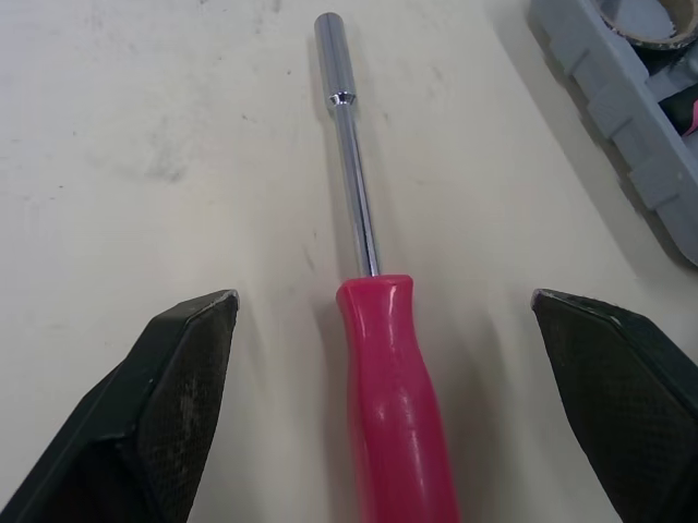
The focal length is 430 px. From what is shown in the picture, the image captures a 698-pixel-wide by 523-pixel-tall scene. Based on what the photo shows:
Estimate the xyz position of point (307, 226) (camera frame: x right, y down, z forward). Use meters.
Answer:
(-0.012, -0.010, 0.116)

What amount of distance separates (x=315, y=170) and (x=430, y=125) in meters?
0.04

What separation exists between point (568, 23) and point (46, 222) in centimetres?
16.0

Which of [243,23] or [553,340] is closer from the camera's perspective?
[553,340]

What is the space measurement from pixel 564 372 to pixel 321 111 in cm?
9.5

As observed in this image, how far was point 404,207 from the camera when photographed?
12.0 cm

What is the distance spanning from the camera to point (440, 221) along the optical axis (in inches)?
4.70

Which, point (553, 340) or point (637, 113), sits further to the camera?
point (637, 113)

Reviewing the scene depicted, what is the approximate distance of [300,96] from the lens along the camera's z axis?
0.424 feet

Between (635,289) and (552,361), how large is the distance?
0.146 ft

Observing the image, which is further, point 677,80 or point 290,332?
point 677,80

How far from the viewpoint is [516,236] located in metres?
0.12

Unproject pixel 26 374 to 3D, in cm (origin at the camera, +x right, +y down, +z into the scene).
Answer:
(-7.6, 2.6, 9.8)

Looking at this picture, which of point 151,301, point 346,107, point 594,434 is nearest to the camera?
point 594,434

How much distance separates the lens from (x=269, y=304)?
0.11 metres

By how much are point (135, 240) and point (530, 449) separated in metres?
0.11

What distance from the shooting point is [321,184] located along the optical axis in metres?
0.12

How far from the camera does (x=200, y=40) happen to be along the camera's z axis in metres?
0.13

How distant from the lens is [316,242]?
114mm

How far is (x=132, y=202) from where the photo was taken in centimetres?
11.4

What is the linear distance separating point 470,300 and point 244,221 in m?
0.06

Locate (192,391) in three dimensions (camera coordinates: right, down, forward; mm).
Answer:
(-27, 22, 71)

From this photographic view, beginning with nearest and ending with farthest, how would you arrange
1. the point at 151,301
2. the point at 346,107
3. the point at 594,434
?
the point at 594,434 → the point at 151,301 → the point at 346,107
